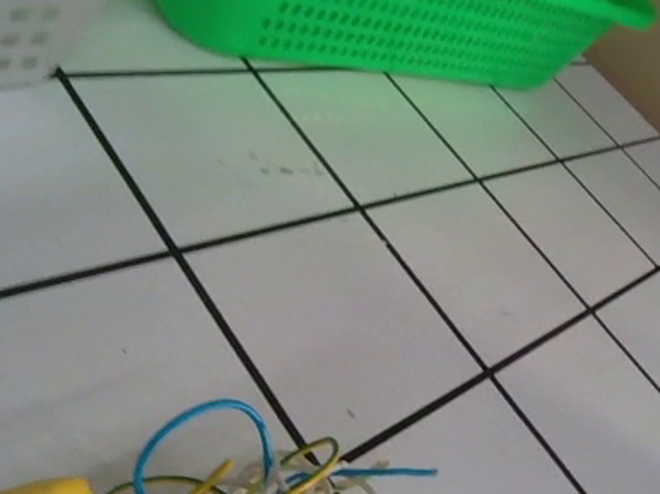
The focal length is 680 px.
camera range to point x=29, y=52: 26.3 cm
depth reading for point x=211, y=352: 24.2 cm
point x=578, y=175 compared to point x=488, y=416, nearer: Point x=488, y=416
